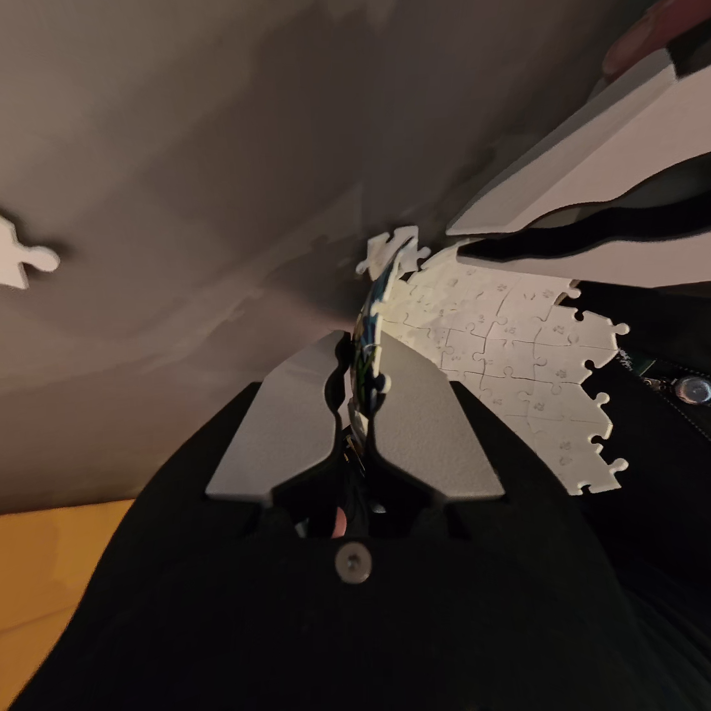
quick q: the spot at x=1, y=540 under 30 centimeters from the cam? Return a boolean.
True

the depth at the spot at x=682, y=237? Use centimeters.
Roughly 8 centimeters.

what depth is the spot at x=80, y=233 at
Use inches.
Roughly 3 inches.

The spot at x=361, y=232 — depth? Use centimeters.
Roughly 12 centimeters.

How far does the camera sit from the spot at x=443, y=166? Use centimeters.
Roughly 12 centimeters.

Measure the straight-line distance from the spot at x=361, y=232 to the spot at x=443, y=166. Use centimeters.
Roughly 4 centimeters.

